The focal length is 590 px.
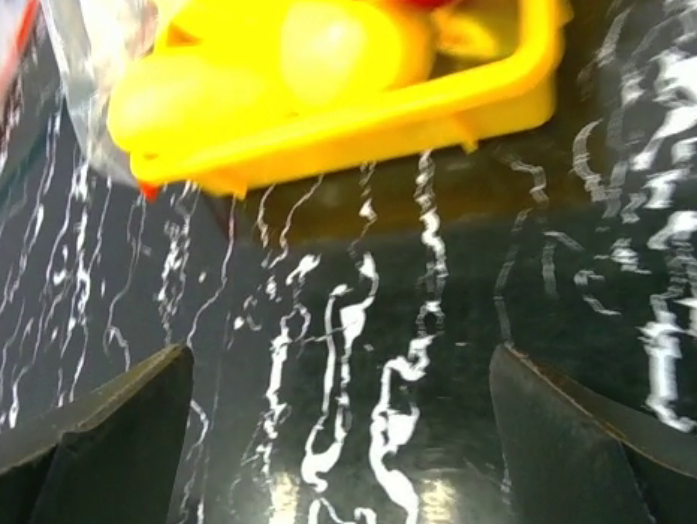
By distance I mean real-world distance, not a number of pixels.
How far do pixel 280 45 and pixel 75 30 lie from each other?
0.416 ft

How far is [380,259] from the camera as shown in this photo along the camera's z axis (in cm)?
31.1

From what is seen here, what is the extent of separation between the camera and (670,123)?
0.837 feet

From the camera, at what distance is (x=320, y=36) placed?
0.275 m

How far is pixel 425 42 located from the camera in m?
0.282

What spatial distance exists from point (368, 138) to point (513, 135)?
0.072 meters

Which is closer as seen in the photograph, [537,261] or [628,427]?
[628,427]

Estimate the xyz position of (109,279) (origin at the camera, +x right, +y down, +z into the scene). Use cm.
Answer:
(-17.6, 1.3, 43.1)

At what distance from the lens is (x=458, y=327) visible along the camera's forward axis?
0.906ft

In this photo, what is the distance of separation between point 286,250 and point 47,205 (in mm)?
284

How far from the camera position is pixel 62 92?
0.568 metres

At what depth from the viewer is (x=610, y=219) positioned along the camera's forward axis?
25.5cm

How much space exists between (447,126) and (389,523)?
187 millimetres

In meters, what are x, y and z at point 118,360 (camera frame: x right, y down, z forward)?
(-0.157, 0.067, 0.397)

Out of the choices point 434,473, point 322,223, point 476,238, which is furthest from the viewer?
point 322,223

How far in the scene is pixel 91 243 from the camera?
0.459 m

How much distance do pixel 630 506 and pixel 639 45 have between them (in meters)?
0.259

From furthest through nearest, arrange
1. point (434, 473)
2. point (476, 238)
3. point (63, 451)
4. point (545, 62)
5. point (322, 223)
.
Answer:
1. point (322, 223)
2. point (476, 238)
3. point (434, 473)
4. point (545, 62)
5. point (63, 451)

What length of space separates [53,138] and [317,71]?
372 millimetres

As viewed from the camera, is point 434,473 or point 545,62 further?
point 434,473

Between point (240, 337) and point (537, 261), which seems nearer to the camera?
point (537, 261)

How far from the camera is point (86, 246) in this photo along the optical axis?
0.461m

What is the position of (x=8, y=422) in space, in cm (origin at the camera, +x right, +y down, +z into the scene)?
(-26.2, 12.4, 44.3)
